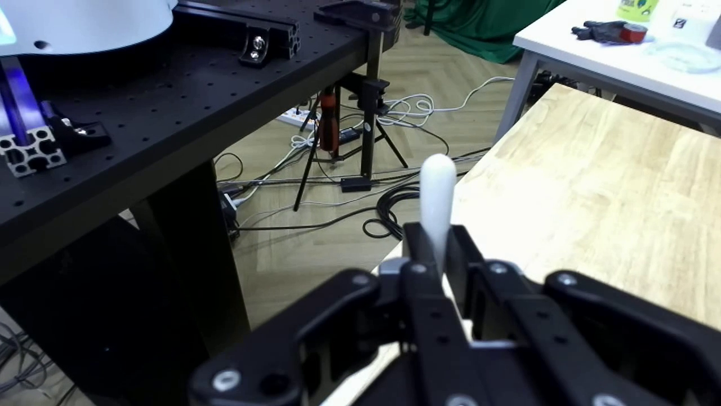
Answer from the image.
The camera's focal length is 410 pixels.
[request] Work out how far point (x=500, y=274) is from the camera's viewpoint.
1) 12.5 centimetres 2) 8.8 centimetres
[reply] 1
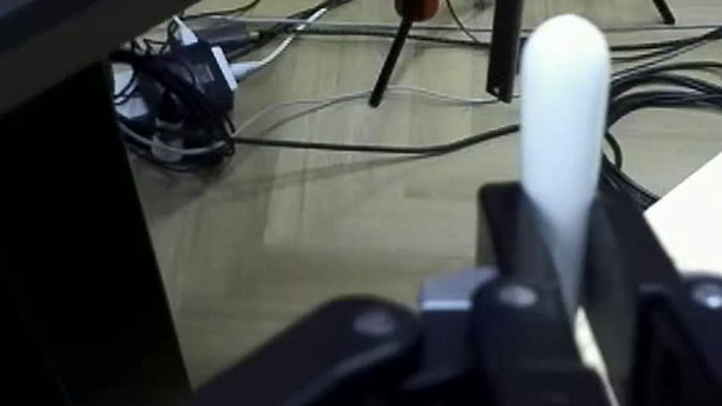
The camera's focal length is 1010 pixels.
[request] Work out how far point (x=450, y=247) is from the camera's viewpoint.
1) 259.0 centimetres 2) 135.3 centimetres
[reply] 2
